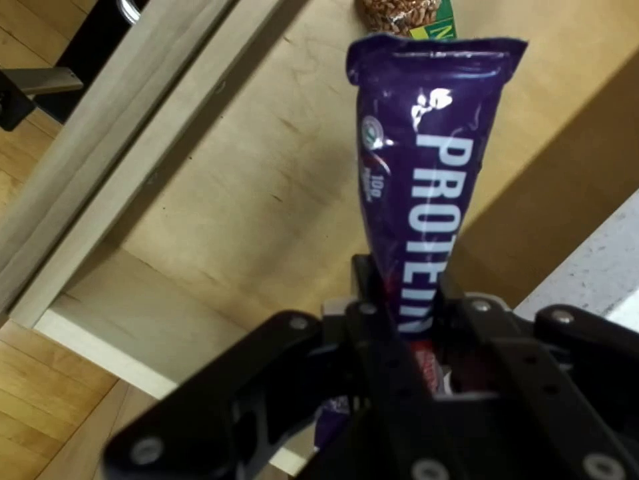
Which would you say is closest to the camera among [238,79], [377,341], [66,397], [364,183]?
[377,341]

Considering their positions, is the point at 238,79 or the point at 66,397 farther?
the point at 66,397

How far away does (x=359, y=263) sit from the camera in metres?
0.15

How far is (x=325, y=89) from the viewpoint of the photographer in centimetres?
28.4

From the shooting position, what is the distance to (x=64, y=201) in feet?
0.60

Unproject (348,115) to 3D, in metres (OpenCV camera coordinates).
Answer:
(0.017, -0.074, 0.291)

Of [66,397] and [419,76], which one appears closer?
[419,76]

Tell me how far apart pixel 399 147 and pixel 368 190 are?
1.7cm

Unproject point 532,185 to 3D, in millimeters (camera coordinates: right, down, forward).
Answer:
(138, -35, 320)

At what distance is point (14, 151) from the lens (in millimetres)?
939

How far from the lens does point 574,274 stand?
19.8 cm

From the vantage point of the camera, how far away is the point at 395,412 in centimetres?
8.2

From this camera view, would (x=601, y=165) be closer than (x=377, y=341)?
No

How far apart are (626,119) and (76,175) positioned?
1.038 feet

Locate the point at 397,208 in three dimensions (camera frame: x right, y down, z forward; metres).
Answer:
(0.020, -0.008, 0.127)

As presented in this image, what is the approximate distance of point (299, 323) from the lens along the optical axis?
0.398ft

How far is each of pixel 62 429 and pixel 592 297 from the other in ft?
4.30

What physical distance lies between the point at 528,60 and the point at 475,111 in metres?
0.21

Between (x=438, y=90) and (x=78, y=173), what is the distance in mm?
136

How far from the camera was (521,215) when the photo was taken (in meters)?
0.33

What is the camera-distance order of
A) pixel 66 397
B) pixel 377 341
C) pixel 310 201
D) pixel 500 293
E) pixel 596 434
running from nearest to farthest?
pixel 596 434
pixel 377 341
pixel 310 201
pixel 500 293
pixel 66 397

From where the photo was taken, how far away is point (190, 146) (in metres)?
0.29

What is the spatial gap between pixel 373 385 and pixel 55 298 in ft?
0.61
